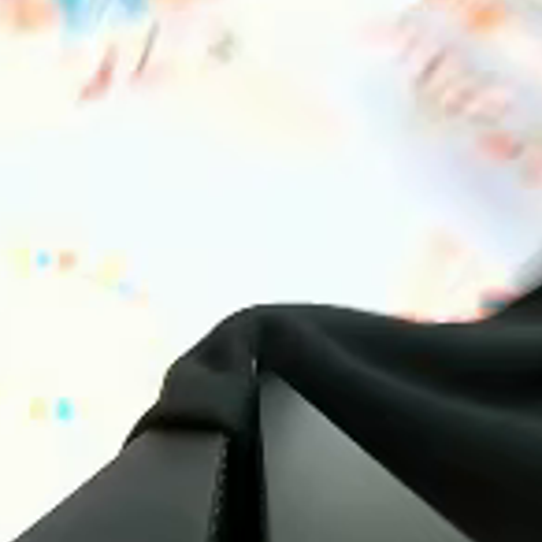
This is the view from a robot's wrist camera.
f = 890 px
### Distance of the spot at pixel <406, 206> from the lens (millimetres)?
Approximately 913 millimetres

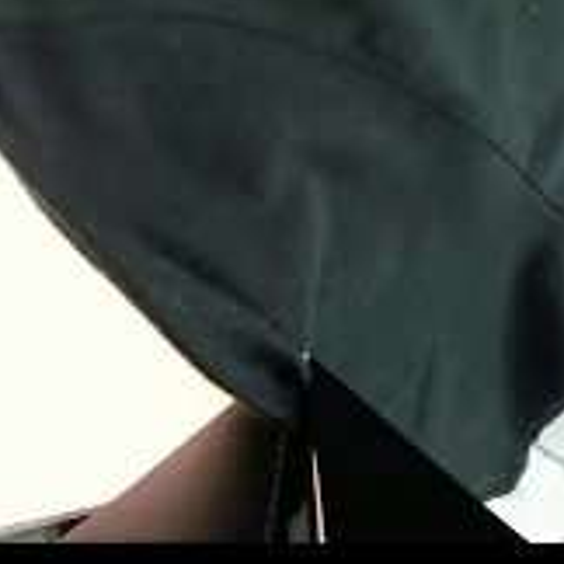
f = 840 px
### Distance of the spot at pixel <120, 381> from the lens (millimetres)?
Approximately 236 millimetres

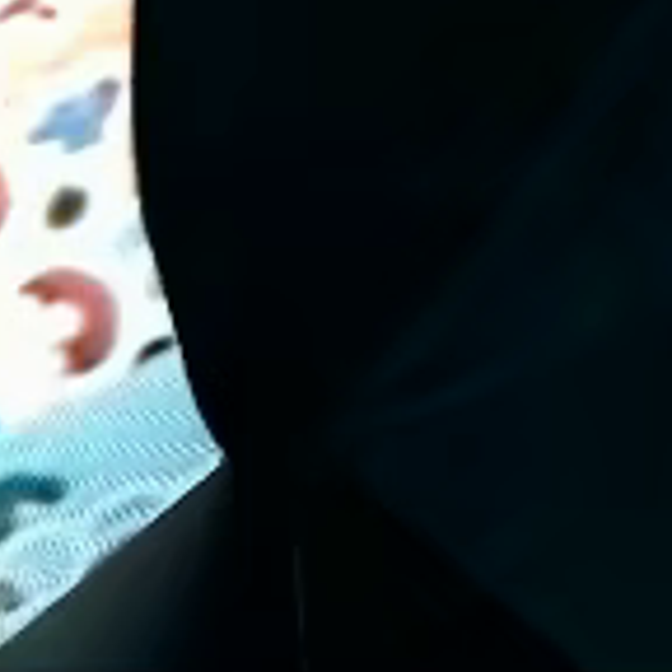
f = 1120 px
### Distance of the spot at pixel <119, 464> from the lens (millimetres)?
Approximately 201 millimetres

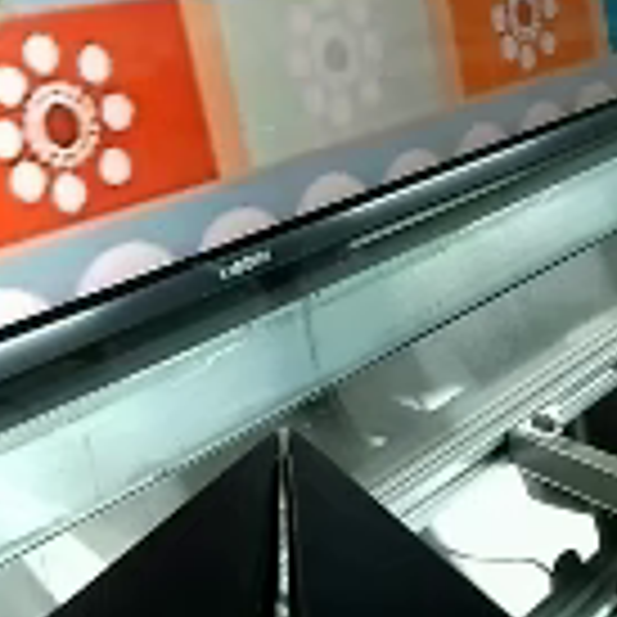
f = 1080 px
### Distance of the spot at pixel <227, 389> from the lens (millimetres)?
Approximately 429 millimetres

